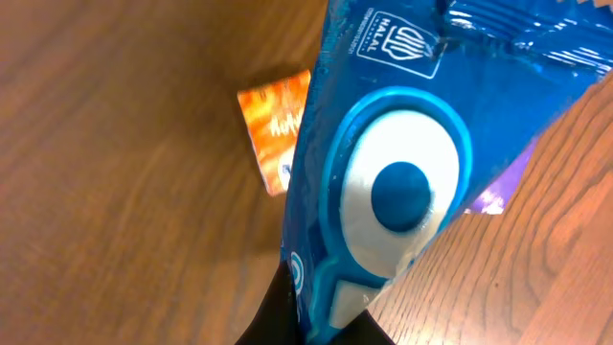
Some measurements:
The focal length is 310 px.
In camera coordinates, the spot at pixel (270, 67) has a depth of 245 mm.
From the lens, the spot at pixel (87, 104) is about 239 mm away.
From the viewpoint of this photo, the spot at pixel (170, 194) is 234 mm away.
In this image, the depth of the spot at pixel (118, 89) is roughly 241 mm.
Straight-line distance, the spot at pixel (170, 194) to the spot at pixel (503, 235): 255 mm.
